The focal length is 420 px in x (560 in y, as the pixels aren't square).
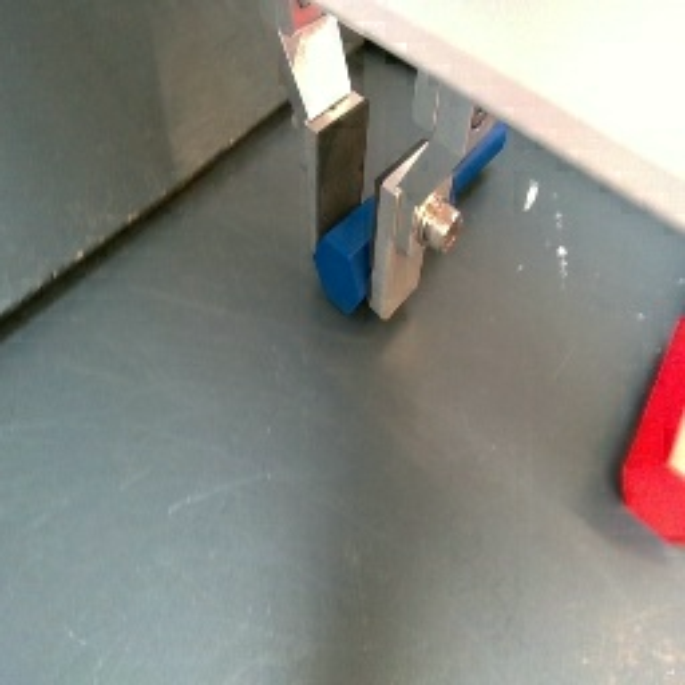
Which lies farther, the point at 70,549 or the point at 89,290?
the point at 89,290

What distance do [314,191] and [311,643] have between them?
0.10 metres

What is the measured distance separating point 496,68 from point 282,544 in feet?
0.32

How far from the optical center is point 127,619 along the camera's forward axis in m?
0.10

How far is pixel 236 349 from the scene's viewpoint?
5.69 inches

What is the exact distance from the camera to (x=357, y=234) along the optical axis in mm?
147

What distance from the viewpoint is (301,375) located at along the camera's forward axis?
0.456 ft

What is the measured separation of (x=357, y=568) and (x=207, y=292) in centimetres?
9.3

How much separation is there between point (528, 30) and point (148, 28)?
161 millimetres

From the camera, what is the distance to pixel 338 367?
0.14 meters

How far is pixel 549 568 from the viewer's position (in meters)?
0.11

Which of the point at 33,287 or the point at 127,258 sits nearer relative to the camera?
the point at 33,287

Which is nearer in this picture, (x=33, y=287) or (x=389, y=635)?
(x=389, y=635)

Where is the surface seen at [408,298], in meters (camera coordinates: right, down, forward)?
(0.027, -0.013, 0.156)

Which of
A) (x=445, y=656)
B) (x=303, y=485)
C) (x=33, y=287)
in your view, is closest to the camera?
(x=445, y=656)

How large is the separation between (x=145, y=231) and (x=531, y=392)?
0.15 metres

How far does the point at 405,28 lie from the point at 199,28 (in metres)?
0.14

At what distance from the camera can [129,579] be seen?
4.28 inches

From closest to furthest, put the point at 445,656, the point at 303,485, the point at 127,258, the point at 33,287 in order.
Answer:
1. the point at 445,656
2. the point at 303,485
3. the point at 33,287
4. the point at 127,258

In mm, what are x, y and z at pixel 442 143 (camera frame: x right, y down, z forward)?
(27, -38, 104)

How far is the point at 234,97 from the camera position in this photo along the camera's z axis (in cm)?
19.2

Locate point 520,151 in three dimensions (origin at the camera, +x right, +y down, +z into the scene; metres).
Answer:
(0.090, -0.071, 0.201)

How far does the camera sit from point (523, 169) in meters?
0.19
